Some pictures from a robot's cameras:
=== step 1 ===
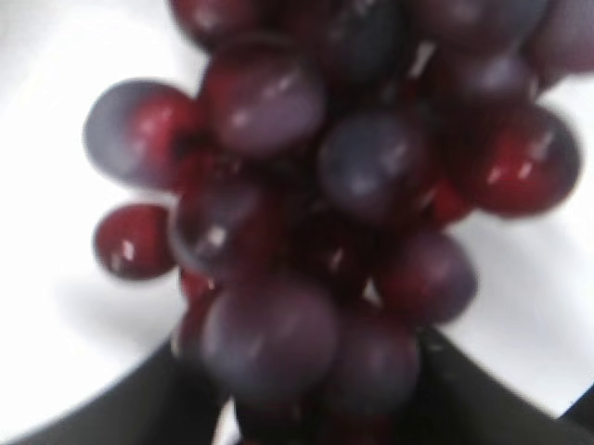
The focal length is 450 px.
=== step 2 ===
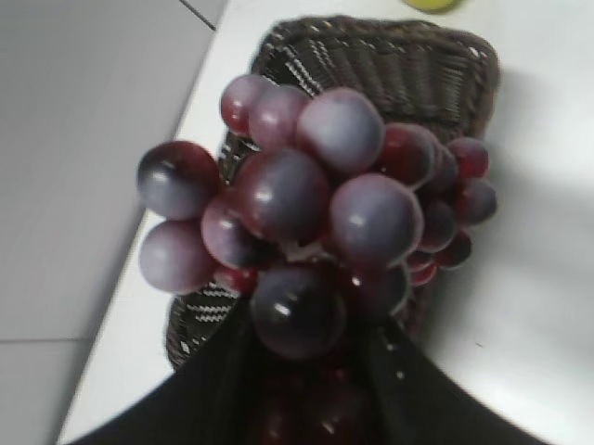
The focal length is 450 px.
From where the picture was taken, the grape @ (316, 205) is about four inches away.
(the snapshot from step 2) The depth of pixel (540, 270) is thirteen inches.
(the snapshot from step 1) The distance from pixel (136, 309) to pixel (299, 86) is three inches.
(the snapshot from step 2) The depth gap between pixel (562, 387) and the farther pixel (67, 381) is eight inches.
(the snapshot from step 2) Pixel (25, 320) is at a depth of nineteen inches.
